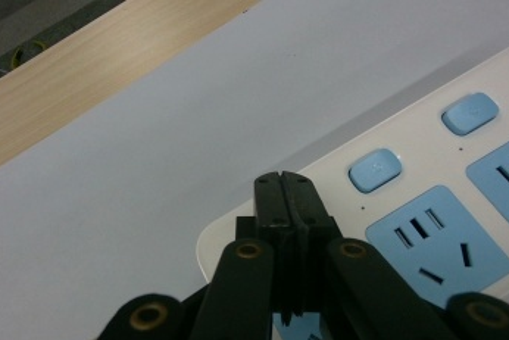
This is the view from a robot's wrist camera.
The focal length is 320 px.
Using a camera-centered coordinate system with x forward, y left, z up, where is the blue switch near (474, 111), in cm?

(11.7, -8.1, 2.4)

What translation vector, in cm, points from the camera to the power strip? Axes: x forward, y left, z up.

(11.3, -7.1, 0.2)

